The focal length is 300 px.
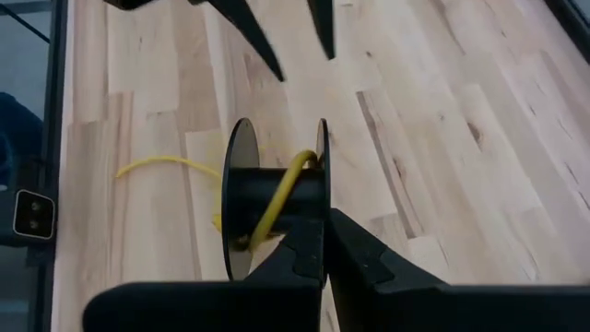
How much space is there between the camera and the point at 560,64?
0.43m

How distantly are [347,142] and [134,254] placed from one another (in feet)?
0.88

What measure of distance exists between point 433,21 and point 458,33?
0.04m

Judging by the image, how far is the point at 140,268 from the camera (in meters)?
0.30

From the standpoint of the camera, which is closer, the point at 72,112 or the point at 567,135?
the point at 72,112

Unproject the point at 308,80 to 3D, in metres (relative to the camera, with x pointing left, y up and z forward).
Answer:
(-0.016, 0.116, 0.397)

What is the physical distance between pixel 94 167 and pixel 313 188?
32.4 centimetres

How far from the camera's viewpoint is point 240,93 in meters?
0.38

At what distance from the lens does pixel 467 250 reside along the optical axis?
0.33 m

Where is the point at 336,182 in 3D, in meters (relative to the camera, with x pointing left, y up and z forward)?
(-0.046, -0.017, 0.348)

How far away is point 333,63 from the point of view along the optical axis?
41.0 cm

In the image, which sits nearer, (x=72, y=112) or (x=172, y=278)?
(x=172, y=278)

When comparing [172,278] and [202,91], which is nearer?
[172,278]

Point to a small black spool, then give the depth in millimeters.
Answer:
(251, 194), 118 millimeters

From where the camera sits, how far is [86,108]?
36.4cm

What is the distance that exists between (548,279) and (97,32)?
0.63 m

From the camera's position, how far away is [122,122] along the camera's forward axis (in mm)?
360

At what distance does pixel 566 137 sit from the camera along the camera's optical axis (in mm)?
388
